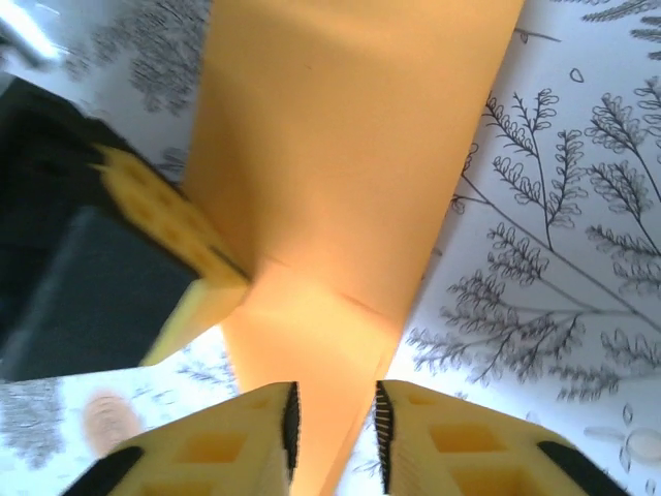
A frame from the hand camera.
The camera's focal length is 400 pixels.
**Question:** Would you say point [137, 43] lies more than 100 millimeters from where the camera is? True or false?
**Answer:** true

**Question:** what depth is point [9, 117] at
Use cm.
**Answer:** The camera is 9.0 centimeters from point [9, 117].

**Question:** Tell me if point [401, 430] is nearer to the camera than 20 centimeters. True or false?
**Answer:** true

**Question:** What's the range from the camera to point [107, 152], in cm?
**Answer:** Approximately 11.1 centimeters.

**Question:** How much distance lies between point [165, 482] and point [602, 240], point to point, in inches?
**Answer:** 4.5 inches

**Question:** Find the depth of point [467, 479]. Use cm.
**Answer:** The depth is 5.7 centimeters.

